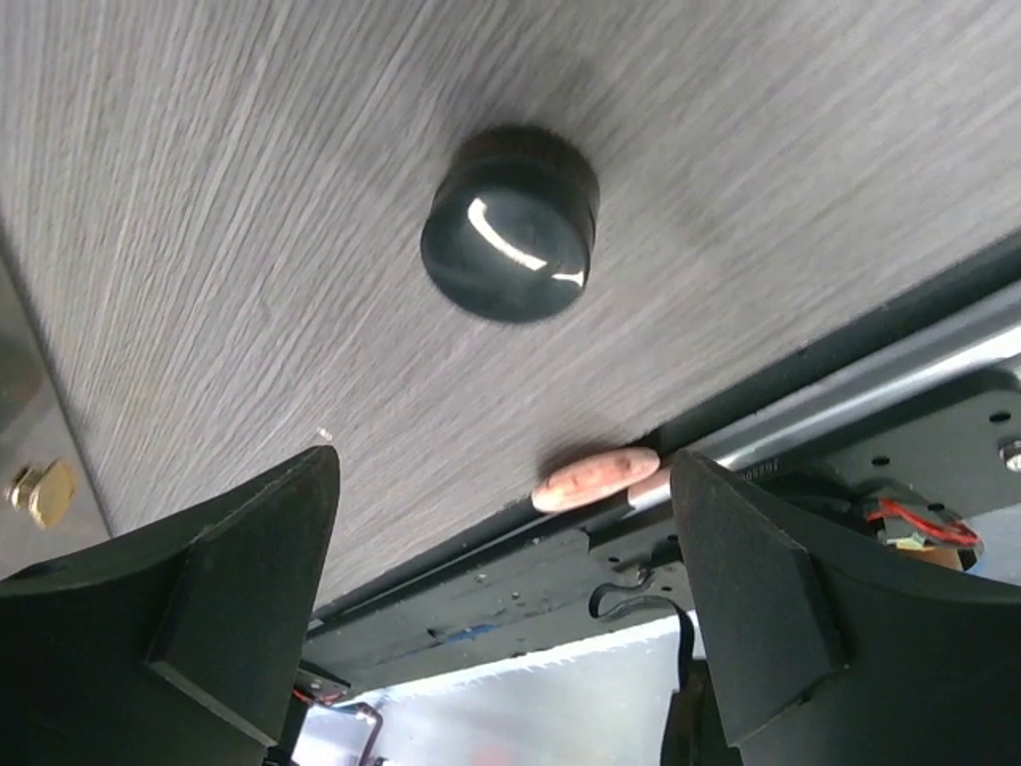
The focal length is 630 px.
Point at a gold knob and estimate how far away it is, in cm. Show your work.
Pixel: (43, 493)
Edges: (22, 470), (67, 506)
Apparent size = √((67 − 22)² + (506 − 470)²) = 58 px
Real size ≈ 2.8 cm
Distance from the camera = focal length × real size / apparent size = 630 × 2.8 / 58 = 30.4 cm
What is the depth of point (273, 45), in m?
0.162
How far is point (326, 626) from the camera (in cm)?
52.1
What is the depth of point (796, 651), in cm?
8.4
